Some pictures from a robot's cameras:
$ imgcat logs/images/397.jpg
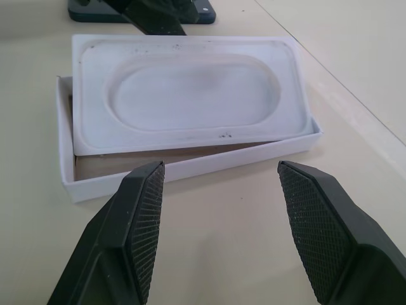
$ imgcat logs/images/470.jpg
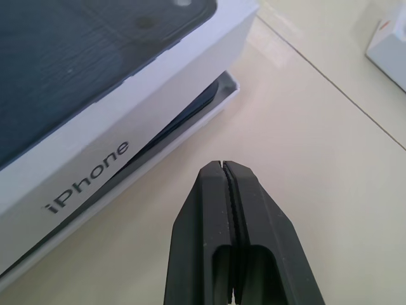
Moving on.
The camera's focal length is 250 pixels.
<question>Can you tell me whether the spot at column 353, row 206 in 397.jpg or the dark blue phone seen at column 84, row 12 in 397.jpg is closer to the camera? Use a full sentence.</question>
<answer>Between the spot at column 353, row 206 in 397.jpg and the dark blue phone seen at column 84, row 12 in 397.jpg, the one that comes first in depth is the spot at column 353, row 206 in 397.jpg.</answer>
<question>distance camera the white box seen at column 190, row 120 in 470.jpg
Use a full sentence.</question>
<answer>Looking through the camera, the white box seen at column 190, row 120 in 470.jpg is about 12.7 cm away.</answer>
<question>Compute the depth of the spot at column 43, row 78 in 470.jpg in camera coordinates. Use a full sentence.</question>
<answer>The camera's distance to the spot at column 43, row 78 in 470.jpg comes out to 7.5 cm.</answer>
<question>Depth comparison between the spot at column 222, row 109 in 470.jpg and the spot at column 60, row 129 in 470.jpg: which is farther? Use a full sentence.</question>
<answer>Comparing how far the spot at column 222, row 109 in 470.jpg and the spot at column 60, row 129 in 470.jpg are from the camera, the farther is the spot at column 222, row 109 in 470.jpg.</answer>
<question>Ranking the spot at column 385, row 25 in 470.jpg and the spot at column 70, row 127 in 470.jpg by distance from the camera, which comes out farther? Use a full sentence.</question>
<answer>Between the spot at column 385, row 25 in 470.jpg and the spot at column 70, row 127 in 470.jpg, the one lying at greater depth is the spot at column 385, row 25 in 470.jpg.</answer>
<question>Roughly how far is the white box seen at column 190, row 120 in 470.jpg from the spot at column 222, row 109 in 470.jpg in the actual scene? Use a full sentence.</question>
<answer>The white box seen at column 190, row 120 in 470.jpg and the spot at column 222, row 109 in 470.jpg are 3.9 cm apart.</answer>
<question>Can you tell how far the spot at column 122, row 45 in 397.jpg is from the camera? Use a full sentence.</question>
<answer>The distance from the camera to the spot at column 122, row 45 in 397.jpg is 16.9 cm.</answer>
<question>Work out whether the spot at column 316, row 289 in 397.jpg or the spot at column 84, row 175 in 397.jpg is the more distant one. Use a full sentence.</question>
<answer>Between the spot at column 316, row 289 in 397.jpg and the spot at column 84, row 175 in 397.jpg, the object deeper in the scene is the spot at column 84, row 175 in 397.jpg.</answer>
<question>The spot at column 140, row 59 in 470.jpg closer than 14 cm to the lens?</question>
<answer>yes</answer>
